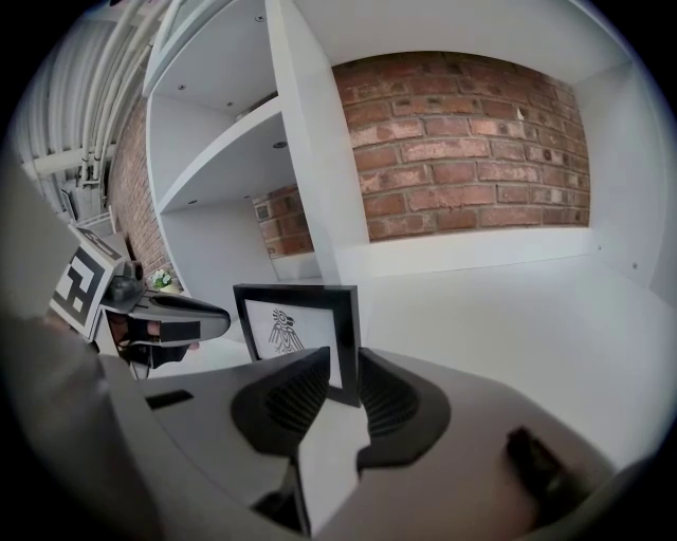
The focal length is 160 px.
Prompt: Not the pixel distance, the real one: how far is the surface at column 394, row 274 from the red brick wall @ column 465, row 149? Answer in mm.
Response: 363 mm.

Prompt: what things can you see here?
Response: a framed bird drawing held by a black gripper, white shelves, a brick wall, another gripper with a black and white marker, and some pipes up by the ceiling.

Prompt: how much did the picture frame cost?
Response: can't tell from the photo

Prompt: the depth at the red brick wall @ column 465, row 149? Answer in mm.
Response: 276 mm.

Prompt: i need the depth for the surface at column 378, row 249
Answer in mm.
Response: 342 mm.

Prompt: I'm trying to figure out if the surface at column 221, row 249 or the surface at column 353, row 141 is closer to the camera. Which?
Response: The surface at column 221, row 249.

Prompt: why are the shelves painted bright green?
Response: they aren't green, they're white

